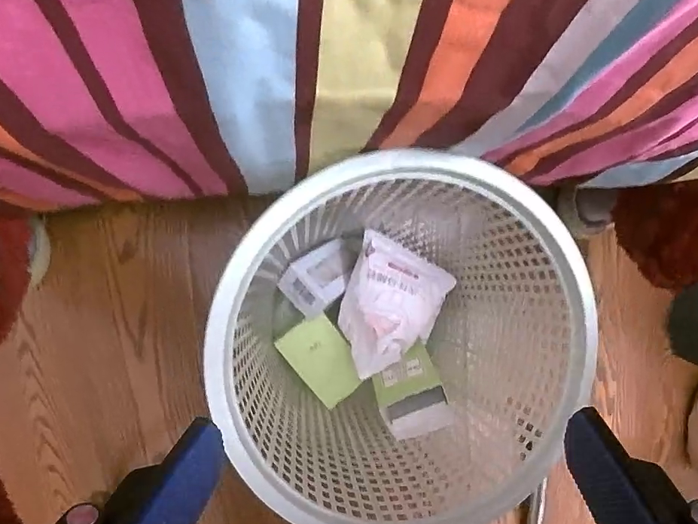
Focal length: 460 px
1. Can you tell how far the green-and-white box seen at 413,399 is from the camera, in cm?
37.6
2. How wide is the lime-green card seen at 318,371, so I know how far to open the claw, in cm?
5.4
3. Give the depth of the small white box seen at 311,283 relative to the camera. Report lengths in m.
0.388
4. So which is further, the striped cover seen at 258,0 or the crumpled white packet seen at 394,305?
crumpled white packet
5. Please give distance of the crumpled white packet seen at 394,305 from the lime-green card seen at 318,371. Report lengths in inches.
3.8
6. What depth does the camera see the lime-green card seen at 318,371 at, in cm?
40.9
